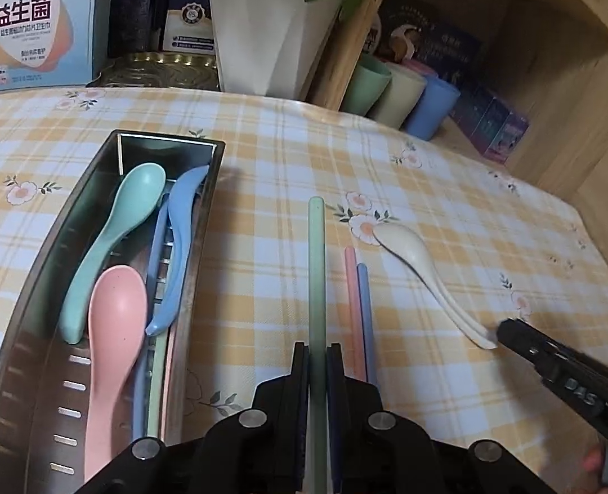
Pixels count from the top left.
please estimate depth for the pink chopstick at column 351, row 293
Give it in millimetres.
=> 245 millimetres
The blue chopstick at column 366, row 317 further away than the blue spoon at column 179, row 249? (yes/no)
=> Yes
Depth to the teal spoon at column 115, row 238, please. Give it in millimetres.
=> 198 millimetres
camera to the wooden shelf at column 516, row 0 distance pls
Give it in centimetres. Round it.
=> 53 centimetres
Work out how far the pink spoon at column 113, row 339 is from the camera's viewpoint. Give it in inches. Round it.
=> 6 inches
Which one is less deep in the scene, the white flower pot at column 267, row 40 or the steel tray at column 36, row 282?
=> The steel tray
